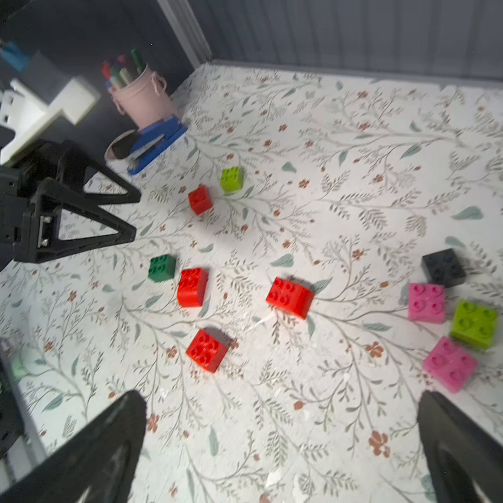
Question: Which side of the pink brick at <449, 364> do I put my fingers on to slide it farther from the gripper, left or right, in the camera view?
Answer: Left.

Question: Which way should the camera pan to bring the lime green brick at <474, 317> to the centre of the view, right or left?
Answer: Right.

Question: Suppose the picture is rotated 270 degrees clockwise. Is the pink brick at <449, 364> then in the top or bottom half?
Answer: Top.

